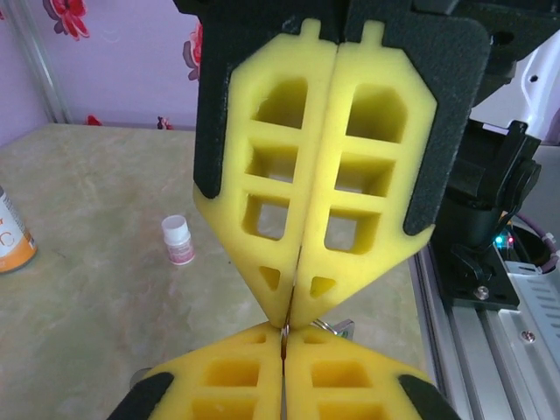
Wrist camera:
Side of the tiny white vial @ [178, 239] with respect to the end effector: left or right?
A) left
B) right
A)
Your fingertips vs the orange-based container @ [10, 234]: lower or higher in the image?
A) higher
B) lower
B)
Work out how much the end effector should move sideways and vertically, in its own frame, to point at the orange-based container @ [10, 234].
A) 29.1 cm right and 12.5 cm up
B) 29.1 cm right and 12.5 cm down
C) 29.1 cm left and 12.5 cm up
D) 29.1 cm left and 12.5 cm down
D)
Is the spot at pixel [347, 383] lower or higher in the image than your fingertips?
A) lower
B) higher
A)
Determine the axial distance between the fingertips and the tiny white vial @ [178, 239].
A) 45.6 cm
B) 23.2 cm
B)
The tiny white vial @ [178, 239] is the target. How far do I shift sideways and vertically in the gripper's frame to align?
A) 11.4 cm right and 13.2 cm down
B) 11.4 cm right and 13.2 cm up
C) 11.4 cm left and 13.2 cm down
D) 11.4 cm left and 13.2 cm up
C)
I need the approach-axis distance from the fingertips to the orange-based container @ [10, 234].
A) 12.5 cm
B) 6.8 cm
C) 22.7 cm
C)
